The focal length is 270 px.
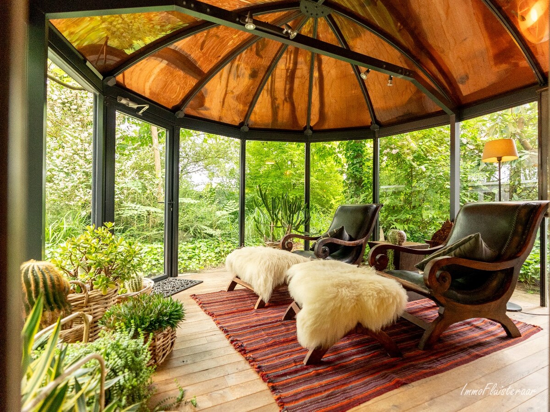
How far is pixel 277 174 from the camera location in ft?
16.2

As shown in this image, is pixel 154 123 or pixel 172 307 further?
pixel 154 123

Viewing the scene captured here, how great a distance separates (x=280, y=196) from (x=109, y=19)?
129 inches

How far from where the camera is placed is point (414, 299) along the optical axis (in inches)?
95.9

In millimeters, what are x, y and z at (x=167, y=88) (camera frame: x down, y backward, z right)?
(-1462, -3393, -1337)

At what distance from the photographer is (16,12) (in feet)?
0.77

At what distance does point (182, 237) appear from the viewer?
13.0ft

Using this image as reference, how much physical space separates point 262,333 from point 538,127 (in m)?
3.29

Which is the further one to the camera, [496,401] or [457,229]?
[457,229]

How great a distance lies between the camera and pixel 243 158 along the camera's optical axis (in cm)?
452

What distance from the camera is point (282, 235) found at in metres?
4.67

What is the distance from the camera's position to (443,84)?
3.42 m

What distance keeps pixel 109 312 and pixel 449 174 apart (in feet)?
13.4

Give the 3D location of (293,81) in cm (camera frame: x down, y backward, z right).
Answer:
(-194, -425, 28)

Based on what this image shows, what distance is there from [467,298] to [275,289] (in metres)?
1.46

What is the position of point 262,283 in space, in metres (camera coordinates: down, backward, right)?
(0.68, -2.39, -0.11)

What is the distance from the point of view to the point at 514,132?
10.2 ft

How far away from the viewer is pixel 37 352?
3.09ft

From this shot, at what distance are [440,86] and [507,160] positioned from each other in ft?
3.94

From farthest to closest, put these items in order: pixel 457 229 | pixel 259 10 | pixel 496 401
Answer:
pixel 259 10, pixel 457 229, pixel 496 401

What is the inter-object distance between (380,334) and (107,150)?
2928 mm

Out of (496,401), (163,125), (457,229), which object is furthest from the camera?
(163,125)

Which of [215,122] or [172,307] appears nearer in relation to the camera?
[172,307]
